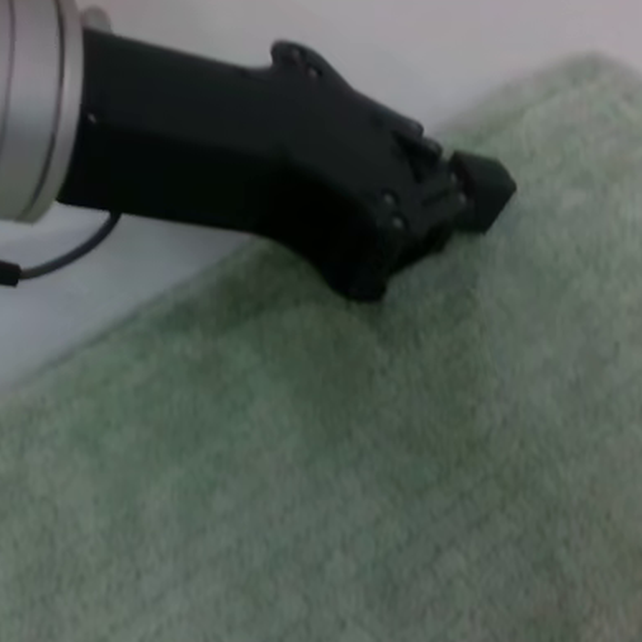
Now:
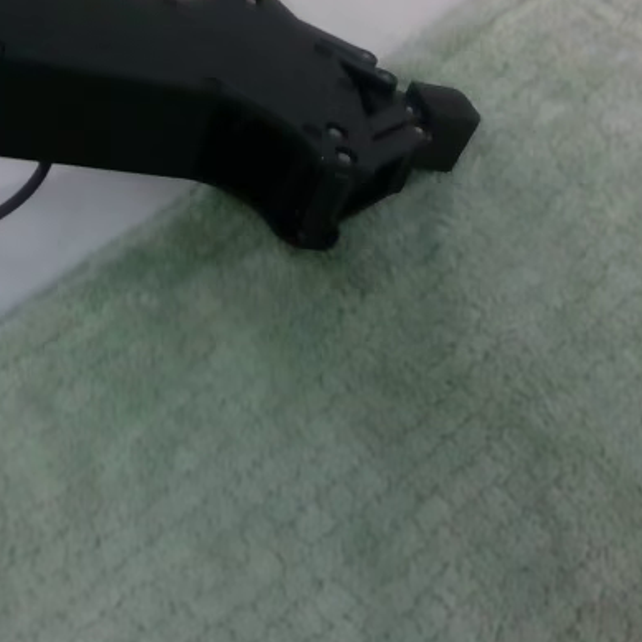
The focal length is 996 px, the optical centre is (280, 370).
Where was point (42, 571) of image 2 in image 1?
[86, 599]
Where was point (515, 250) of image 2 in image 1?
[534, 324]
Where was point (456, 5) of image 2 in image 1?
[487, 95]
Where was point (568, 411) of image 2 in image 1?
[578, 477]
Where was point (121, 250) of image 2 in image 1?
[170, 303]
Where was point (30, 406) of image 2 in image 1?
[80, 444]
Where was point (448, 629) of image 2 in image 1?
out of view
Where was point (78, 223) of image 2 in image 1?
[130, 276]
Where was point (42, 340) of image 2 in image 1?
[93, 384]
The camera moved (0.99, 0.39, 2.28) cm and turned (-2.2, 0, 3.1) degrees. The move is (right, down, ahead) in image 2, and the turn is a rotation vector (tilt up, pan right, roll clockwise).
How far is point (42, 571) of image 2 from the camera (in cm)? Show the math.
Match in image 1: (86, 599)
Lens distortion: small
Corrected for the turn = (86, 599) rotated by (2.2, 0, -3.1) degrees = (99, 569)
Parallax in x = 99 - 42 = 57 px
Pixels from centre = 99 - 280 = -181 px
Depth = (focal length * move right - pixels from centre * move ahead) / parallax = (996 * 0.99 - (-181) * 2.28) / 57 = (986.04 - (-412.68)) / 57 = 1398.72 / 57 = 24.5 cm
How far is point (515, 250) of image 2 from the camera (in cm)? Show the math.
Match in image 1: (534, 324)
Lens distortion: small
Corrected for the turn = (534, 324) rotated by (2.2, 0, -3.1) degrees = (531, 272)
Parallax in y = 272 - 250 = 22 px
Pixels from centre = 272 - 370 = -98 px
Depth = (focal length * move down - pixels from centre * move ahead) / parallax = (996 * 0.39 - (-98) * 2.28) / 22 = (388.44 - (-223.44)) / 22 = 611.88 / 22 = 27.8 cm
